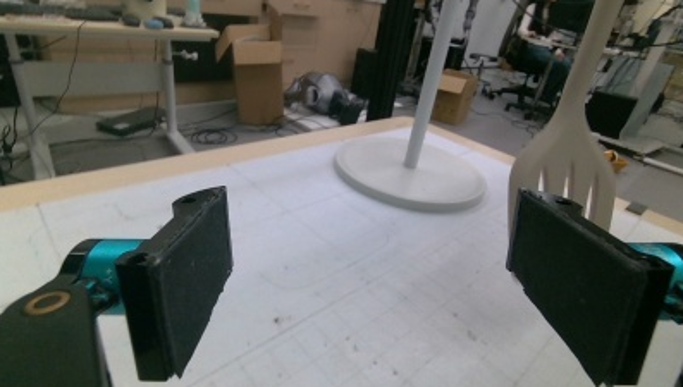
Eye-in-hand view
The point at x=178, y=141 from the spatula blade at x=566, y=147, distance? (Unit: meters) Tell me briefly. 1.934 m
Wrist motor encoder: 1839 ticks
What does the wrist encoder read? 1839 ticks
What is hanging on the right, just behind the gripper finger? It is a beige slotted spatula.
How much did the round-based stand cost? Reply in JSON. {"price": null, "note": "can't tell from the photo"}
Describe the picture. Two black gripper fingers with teal parts frame a white tabletop with a round-based stand and a beige slotted utensil, with cardboard boxes, desks and cables in a cluttered room behind.
